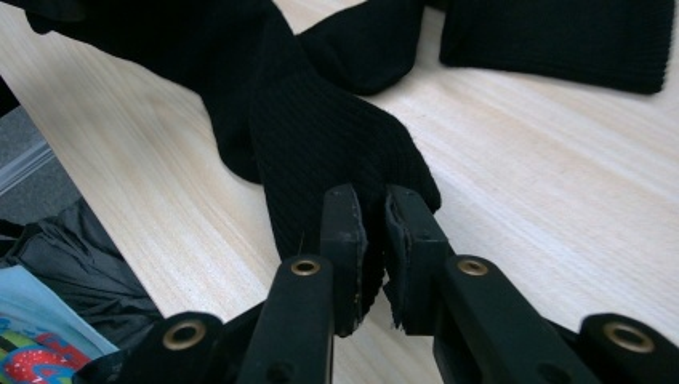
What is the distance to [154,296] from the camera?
0.169 m

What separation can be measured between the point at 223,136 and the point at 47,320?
0.514ft

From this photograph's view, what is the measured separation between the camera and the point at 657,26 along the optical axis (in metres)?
0.177

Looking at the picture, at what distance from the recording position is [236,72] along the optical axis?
0.195 m

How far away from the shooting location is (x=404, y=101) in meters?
0.197

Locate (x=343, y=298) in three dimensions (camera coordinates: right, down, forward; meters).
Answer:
(0.001, 0.023, 0.076)

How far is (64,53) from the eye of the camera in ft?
0.903

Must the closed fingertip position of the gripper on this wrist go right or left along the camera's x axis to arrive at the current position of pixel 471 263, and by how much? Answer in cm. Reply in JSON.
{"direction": "right", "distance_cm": 1.9}

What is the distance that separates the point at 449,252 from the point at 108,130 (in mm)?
238

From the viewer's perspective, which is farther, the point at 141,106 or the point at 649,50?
the point at 141,106

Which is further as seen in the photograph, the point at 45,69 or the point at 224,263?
the point at 45,69

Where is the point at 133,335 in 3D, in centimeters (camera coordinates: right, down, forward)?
(-13.5, 9.4, 22.7)

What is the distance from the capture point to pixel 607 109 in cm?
17.4

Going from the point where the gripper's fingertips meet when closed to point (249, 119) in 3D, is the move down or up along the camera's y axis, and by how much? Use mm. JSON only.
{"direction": "up", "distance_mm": 40}

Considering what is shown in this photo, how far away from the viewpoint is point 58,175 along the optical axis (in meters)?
1.070

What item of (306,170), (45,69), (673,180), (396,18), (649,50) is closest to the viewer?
(306,170)

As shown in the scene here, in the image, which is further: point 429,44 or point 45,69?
point 45,69

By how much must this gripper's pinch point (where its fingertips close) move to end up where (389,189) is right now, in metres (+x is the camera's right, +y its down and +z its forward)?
(0.005, -0.007, -0.014)

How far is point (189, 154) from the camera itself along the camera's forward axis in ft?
0.675

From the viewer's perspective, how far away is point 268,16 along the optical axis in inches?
7.23

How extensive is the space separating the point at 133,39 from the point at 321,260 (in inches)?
7.52

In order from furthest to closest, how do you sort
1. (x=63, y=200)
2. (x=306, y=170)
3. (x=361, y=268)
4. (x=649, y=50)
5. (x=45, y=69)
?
(x=63, y=200), (x=45, y=69), (x=649, y=50), (x=306, y=170), (x=361, y=268)

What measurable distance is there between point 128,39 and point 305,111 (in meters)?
0.125

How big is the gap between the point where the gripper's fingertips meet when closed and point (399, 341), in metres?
0.065

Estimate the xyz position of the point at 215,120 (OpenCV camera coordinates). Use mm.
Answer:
(-72, -41, 203)

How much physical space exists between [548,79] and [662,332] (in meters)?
0.128
